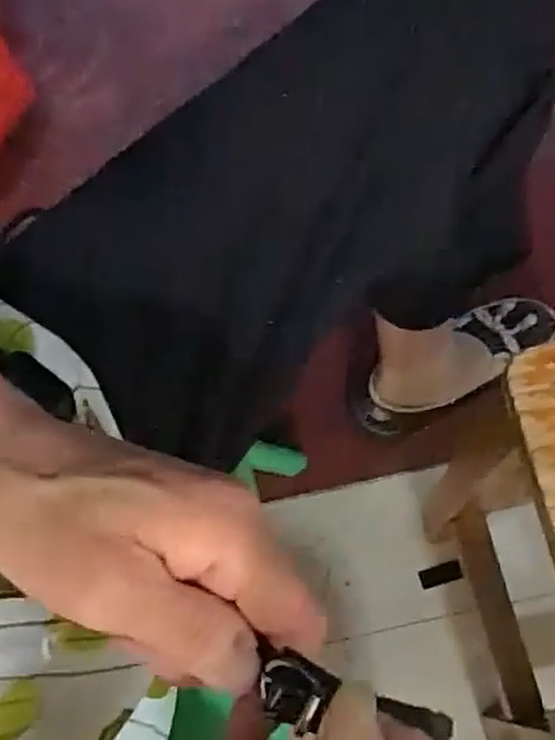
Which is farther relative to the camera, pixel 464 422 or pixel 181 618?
pixel 464 422

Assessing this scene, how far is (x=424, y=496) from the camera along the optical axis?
0.72 meters

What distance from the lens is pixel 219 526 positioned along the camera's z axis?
0.681ft

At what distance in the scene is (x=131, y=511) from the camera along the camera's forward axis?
205mm

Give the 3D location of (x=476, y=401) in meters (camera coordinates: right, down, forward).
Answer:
(0.189, 0.033, 0.690)

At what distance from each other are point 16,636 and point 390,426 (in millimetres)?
494

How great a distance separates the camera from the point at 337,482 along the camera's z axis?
74.3 cm

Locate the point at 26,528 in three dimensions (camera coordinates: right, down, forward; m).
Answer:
(-0.069, 0.045, 0.207)

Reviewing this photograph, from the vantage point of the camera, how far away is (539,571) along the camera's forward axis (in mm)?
671

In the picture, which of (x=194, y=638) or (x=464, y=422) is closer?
(x=194, y=638)

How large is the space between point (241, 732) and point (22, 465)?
0.326 ft

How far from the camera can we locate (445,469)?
28.10 inches

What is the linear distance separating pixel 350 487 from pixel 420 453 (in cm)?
7.9

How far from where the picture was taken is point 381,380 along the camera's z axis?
2.216ft

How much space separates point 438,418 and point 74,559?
0.54 metres

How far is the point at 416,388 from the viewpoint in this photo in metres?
0.68

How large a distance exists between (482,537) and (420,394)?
154 mm

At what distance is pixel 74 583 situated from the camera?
0.20 meters

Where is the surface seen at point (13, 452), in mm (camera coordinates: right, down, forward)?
(-74, 25, 215)
